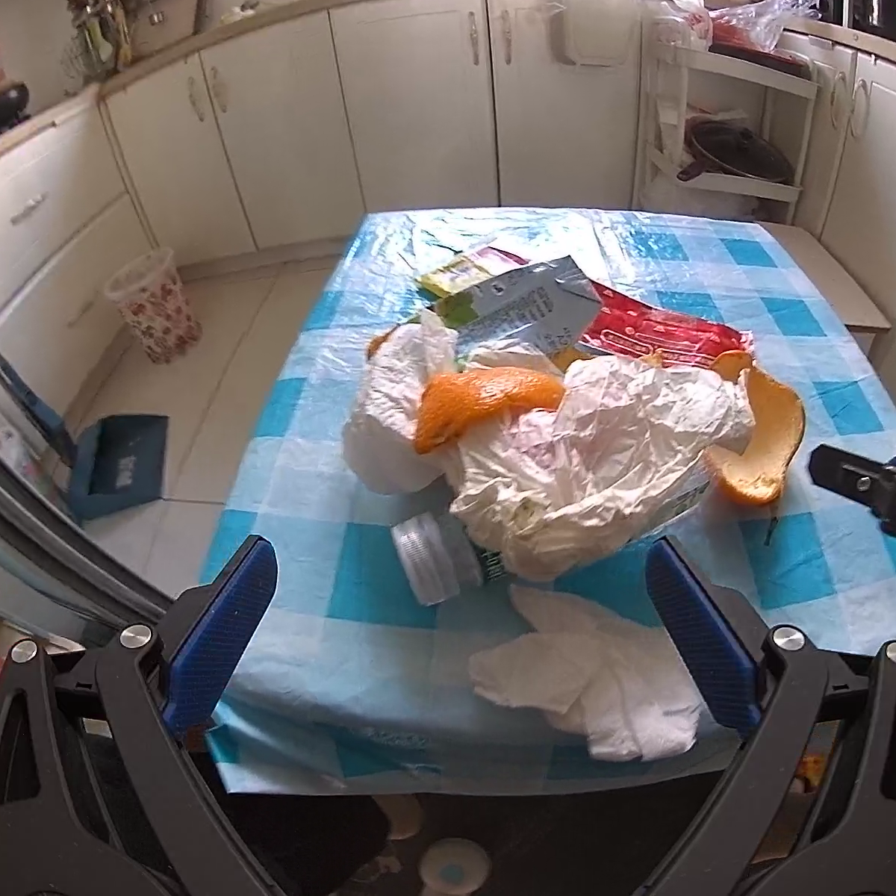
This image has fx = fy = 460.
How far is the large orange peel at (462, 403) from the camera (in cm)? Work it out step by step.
True span ≈ 6.2 cm
Edges: (417, 419), (547, 374)
Apparent span = √((547 − 417)² + (419 − 374)²) = 138 px
Depth = focal length × true span ÷ apparent span = 460 × 6.2 ÷ 138 = 20.7 cm
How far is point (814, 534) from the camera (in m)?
0.204
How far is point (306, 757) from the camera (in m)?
0.167
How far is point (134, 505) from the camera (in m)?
0.764
